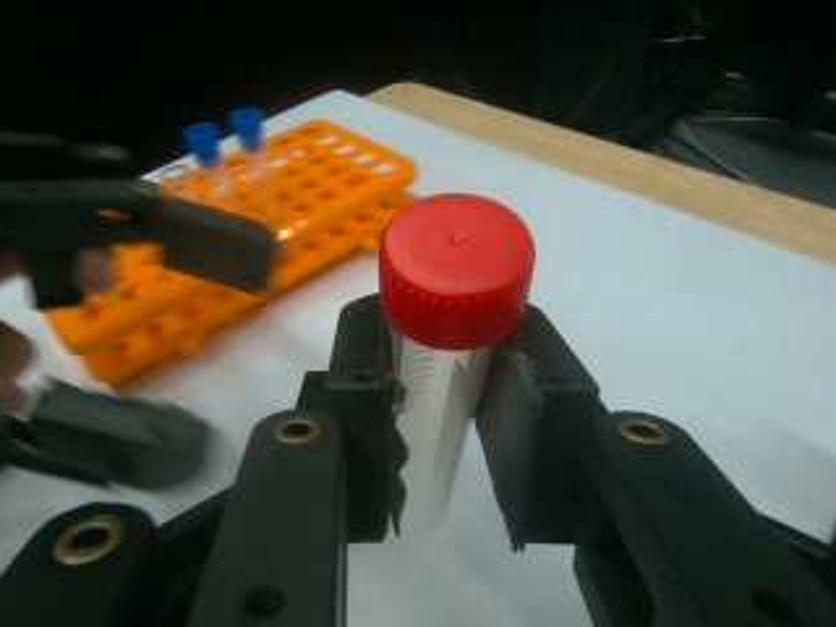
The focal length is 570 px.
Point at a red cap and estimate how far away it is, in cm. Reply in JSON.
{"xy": [455, 241], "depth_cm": 7.9}
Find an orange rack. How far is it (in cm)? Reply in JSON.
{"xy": [330, 194], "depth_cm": 37.3}
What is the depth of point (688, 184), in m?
0.450
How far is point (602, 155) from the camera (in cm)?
49.8
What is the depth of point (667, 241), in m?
0.369
